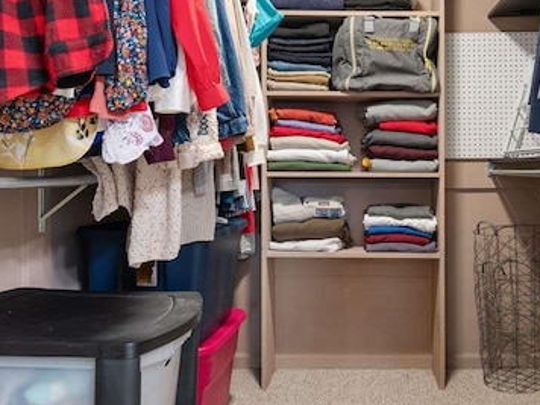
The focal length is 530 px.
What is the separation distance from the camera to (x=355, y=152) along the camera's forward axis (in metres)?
2.44

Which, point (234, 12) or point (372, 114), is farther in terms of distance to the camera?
point (372, 114)

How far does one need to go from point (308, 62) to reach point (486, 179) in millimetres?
967

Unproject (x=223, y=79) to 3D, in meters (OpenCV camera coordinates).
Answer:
(-0.11, -0.31, 1.37)

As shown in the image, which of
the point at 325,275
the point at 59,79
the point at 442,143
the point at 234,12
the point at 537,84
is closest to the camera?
the point at 59,79

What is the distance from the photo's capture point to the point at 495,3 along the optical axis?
7.43ft

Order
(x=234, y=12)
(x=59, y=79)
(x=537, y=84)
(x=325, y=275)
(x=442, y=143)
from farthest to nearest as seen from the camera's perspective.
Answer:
(x=325, y=275) > (x=442, y=143) > (x=234, y=12) > (x=537, y=84) > (x=59, y=79)

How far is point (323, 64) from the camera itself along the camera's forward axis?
7.30 ft

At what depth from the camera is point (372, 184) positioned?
2.43 metres

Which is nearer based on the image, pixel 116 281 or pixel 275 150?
pixel 116 281

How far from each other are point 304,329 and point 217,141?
1448 mm

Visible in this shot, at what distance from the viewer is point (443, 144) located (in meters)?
2.11

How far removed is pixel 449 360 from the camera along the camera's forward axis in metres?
2.41

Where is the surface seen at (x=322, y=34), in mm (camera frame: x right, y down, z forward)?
(221, -711, 2198)

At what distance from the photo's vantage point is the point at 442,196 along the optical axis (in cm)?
211

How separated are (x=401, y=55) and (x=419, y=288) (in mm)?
1084

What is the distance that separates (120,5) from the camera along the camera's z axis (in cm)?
100

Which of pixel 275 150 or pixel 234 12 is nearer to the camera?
pixel 234 12

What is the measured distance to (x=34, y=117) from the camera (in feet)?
3.37

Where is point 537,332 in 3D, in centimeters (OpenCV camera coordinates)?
(118, 58, 226)

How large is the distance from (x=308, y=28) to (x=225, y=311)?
46.6 inches

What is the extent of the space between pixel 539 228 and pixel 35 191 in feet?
6.51

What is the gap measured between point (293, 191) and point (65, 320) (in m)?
1.45
